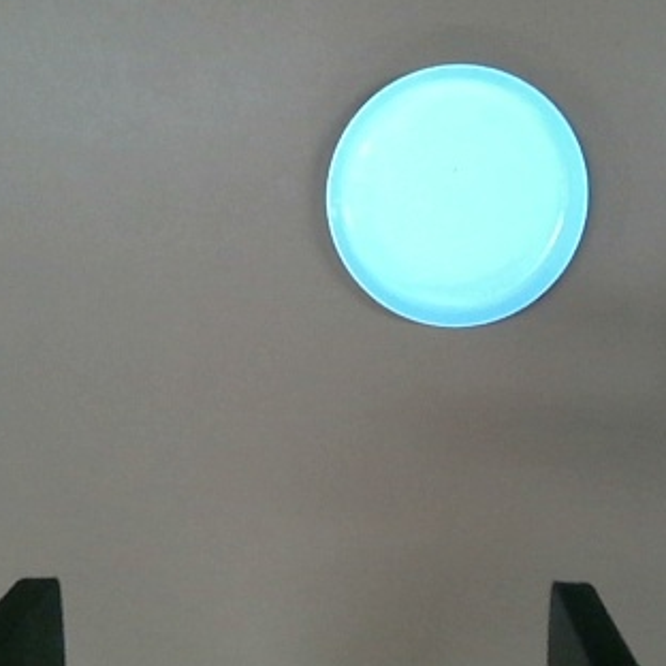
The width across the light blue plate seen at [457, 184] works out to 18.6 cm.
